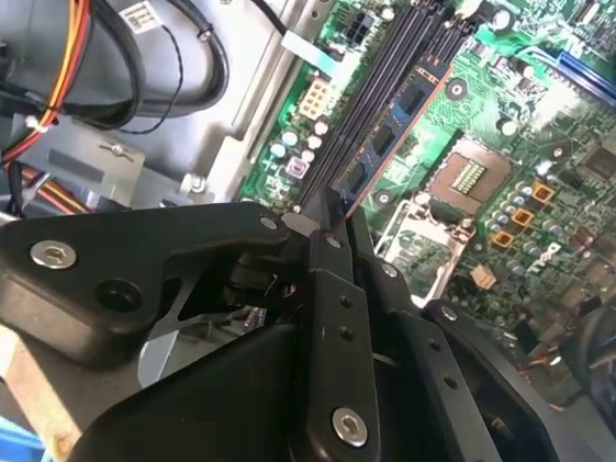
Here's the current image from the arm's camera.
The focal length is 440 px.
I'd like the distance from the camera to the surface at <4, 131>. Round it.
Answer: 8 in
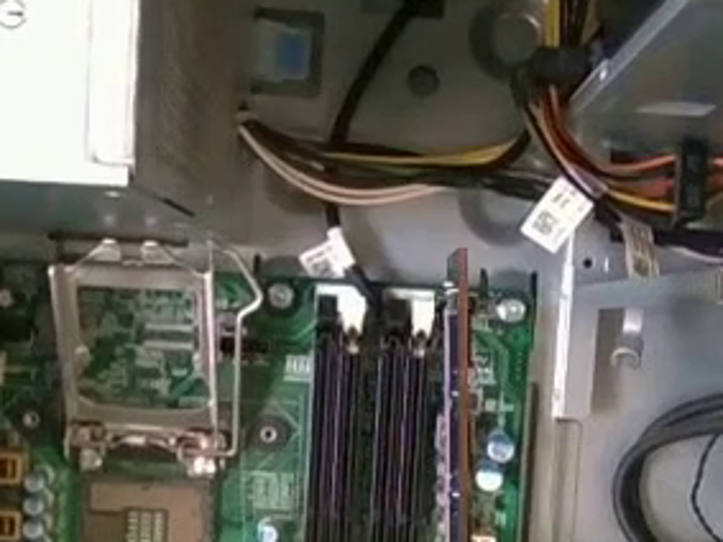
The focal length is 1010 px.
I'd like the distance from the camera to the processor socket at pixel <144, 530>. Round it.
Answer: 12 in
